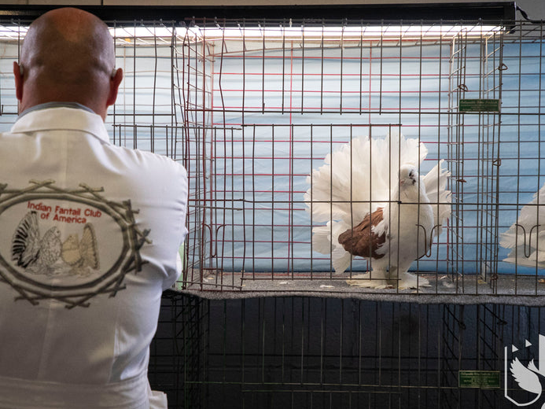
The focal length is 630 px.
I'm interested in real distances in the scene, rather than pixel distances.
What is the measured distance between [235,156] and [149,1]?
77 centimetres

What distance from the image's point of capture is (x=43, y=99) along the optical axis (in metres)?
1.21

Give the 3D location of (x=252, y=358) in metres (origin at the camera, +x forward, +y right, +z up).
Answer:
(2.64, -0.09, -0.64)

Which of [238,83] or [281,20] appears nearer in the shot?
[281,20]

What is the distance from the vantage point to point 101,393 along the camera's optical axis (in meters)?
1.14

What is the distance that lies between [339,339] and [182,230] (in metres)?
1.55

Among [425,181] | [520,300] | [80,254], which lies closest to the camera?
[80,254]

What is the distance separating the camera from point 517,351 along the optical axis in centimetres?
253

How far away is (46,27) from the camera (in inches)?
47.5

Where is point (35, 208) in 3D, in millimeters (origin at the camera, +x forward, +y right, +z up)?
(1065, -399, -6)

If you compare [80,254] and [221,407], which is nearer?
[80,254]

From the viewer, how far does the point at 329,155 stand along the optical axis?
233 cm

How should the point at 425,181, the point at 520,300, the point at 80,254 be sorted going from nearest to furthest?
the point at 80,254
the point at 520,300
the point at 425,181

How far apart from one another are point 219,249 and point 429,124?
99cm

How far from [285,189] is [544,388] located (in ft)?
4.01

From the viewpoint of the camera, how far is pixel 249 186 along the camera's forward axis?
8.61 ft

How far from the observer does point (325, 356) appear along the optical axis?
102 inches

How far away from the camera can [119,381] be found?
116 centimetres

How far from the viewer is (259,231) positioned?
260 cm

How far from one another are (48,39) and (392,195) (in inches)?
53.9

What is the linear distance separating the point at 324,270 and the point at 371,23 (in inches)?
40.2

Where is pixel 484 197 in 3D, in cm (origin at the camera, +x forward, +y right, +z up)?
(247, 83, 3)

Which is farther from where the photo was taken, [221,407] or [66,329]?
[221,407]
